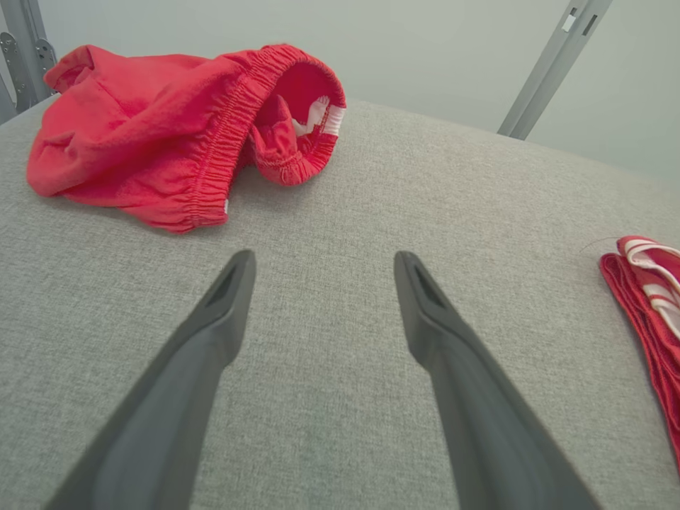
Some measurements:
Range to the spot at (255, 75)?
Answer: about 19 cm
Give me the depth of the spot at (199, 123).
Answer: about 18 cm
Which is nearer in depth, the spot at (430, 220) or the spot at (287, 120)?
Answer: the spot at (287, 120)
